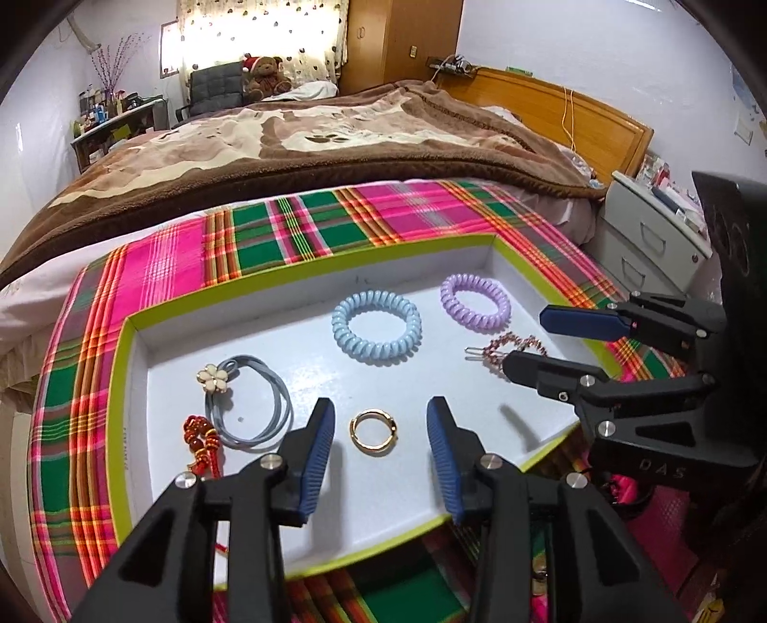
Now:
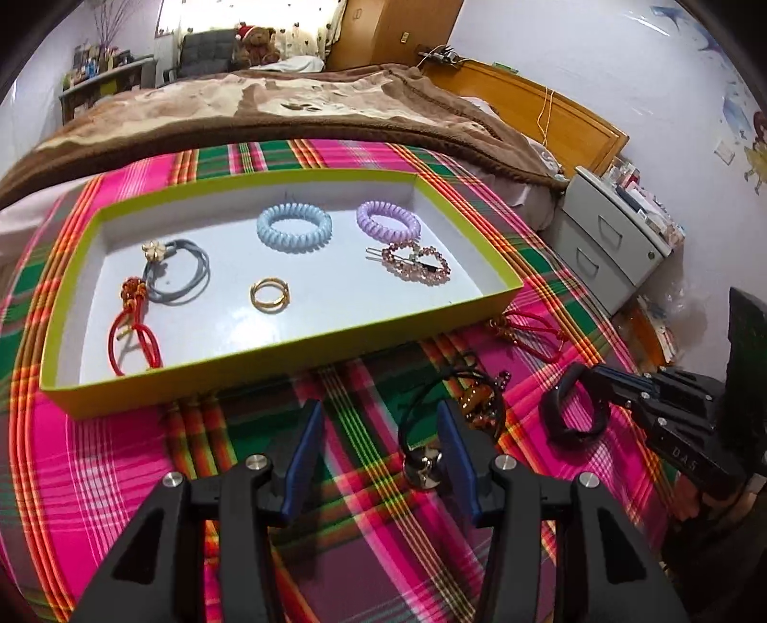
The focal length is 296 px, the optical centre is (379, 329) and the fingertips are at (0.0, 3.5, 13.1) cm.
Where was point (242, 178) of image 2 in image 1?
[304, 266]
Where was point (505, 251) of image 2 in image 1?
[586, 310]
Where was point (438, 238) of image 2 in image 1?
[530, 315]
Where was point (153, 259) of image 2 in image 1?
[215, 392]
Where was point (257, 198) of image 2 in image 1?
[324, 287]
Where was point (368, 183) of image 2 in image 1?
[445, 253]
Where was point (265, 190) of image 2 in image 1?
[332, 277]
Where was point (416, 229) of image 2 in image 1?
[507, 308]
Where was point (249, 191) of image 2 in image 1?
[314, 280]
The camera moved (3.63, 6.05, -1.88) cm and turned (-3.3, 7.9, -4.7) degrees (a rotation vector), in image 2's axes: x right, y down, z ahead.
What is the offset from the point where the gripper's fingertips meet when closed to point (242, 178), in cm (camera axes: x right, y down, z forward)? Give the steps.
Match in image 1: (304, 266)
Lens distortion: too large to triangulate
Depth ≈ 18.3 cm
Right of the camera ≈ -10.2 cm
Down from the camera ≈ -11.3 cm
Offset = (right, down, depth) - fingertips = (-10.2, -11.3, 18.3) - (0.0, 3.5, 13.1) = (-10.2, -14.8, 5.2) cm
Between the fingers? no
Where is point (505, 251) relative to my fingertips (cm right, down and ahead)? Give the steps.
Match in image 1: (586, 310)
Lens distortion: too large to triangulate
Depth ≈ 26.9 cm
Right of the camera ≈ 12.6 cm
Down from the camera ≈ -7.8 cm
Offset = (right, down, depth) - fingertips = (12.6, -7.8, 26.9) - (0.0, 3.5, 13.1) = (12.6, -11.3, 13.8) cm
Between the fingers? no
